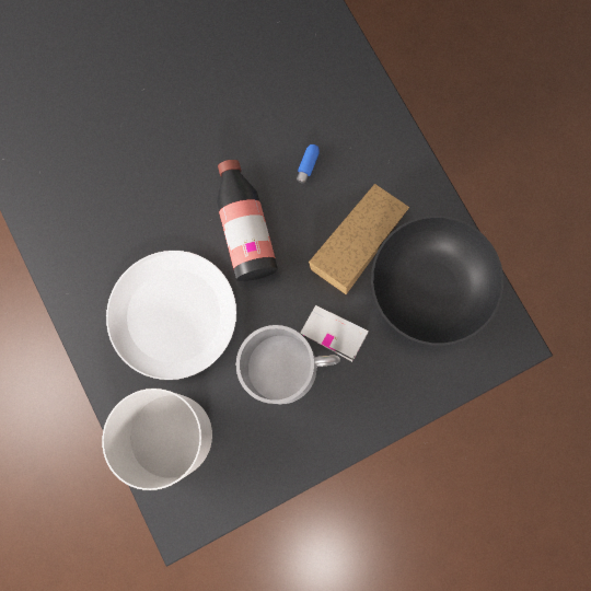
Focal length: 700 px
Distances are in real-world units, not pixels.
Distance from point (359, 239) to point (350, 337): 13.4 centimetres
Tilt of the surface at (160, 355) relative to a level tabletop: 1°
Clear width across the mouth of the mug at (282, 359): 8.9 centimetres
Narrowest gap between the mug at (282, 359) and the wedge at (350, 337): 0.6 centimetres
